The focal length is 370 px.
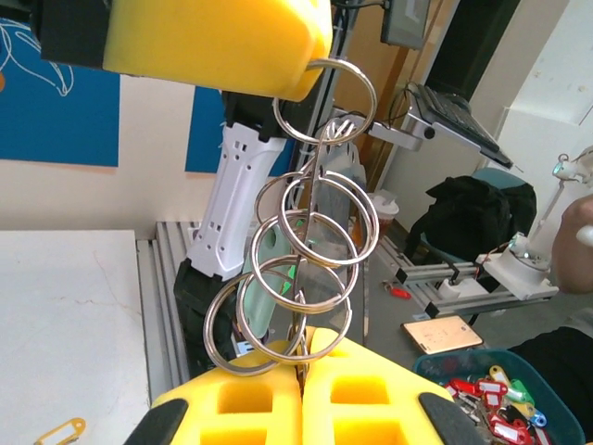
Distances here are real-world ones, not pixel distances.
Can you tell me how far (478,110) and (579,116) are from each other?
1.641 ft

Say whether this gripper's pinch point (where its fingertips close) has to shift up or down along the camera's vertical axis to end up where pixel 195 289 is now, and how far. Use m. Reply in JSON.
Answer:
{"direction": "down", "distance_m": 0.054}

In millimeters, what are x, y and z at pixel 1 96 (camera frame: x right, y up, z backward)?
(-461, 195, -563)

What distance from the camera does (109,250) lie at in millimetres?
671

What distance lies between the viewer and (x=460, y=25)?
210.5 centimetres

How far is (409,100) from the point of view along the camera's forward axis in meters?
0.583

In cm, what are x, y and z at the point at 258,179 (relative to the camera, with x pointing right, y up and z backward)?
(-4.6, 5.1, -43.4)

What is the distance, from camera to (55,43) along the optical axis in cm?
8.1

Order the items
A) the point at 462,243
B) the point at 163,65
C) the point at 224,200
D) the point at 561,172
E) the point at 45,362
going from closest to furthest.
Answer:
the point at 163,65
the point at 224,200
the point at 45,362
the point at 561,172
the point at 462,243

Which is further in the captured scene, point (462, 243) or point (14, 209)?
point (462, 243)

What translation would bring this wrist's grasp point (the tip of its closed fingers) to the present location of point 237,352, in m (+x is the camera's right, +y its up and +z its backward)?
(-0.094, -0.169, -0.472)

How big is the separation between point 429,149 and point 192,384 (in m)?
2.416

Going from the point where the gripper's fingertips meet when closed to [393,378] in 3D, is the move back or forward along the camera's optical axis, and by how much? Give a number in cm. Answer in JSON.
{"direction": "back", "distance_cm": 2.4}

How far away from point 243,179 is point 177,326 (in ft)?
0.949

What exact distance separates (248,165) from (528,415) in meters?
0.589

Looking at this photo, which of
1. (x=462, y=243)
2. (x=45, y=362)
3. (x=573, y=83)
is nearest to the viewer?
(x=45, y=362)

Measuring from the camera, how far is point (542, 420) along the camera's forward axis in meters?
0.575

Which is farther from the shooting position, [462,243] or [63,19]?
[462,243]

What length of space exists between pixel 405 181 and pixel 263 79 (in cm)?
252.7

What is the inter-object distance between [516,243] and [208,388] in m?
1.017

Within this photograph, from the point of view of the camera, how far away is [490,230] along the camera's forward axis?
1.585 m

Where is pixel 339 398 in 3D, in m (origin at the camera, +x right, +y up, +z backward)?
(0.009, -0.035, -0.073)

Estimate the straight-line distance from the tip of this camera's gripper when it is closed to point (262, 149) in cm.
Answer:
34.3

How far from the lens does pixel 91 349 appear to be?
0.502 m

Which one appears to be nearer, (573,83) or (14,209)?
(14,209)

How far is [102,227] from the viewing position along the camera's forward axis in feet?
2.439

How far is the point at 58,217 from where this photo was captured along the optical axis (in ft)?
2.286
